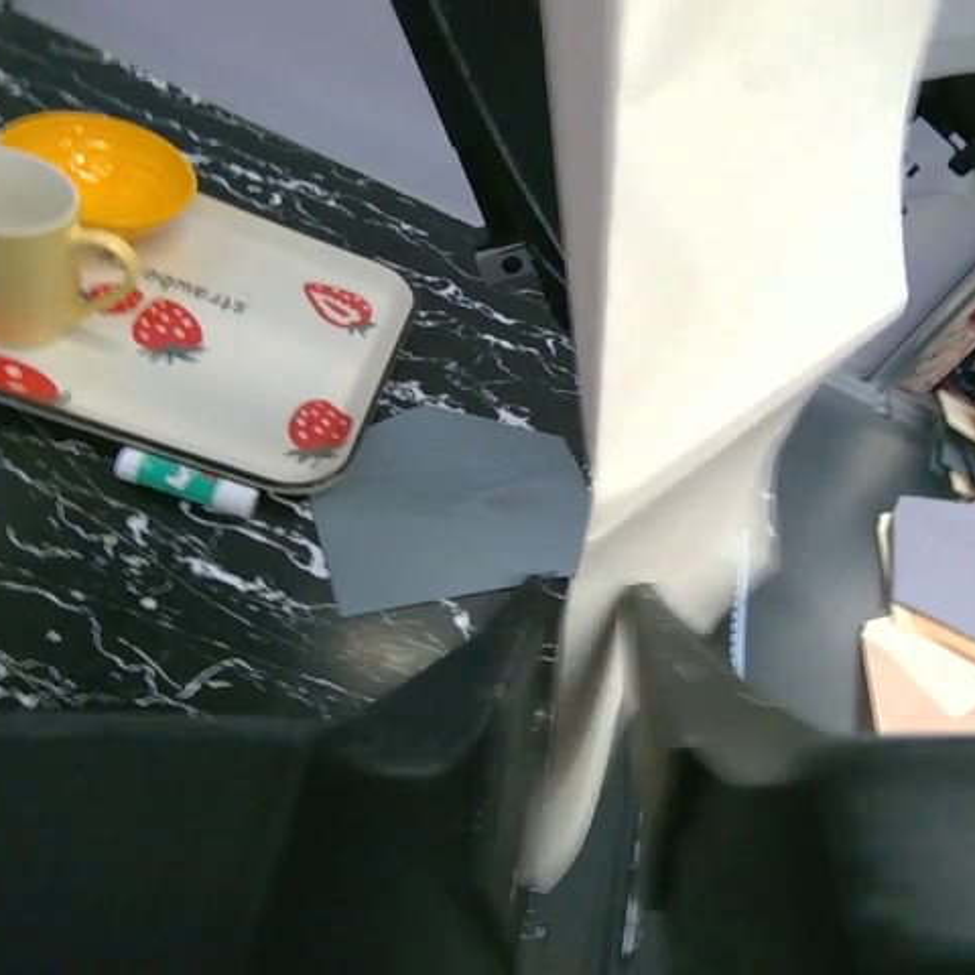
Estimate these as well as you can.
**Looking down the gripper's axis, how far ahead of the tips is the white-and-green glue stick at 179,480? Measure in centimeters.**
24.4 centimeters.

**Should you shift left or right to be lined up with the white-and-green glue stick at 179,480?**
Left.

